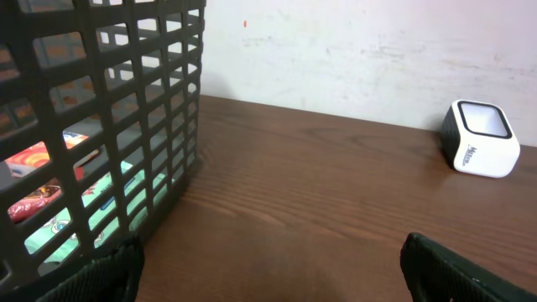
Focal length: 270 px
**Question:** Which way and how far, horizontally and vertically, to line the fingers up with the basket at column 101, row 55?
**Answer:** 3.7 inches to the left, 2.1 inches up

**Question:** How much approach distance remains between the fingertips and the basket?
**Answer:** 3.5 inches

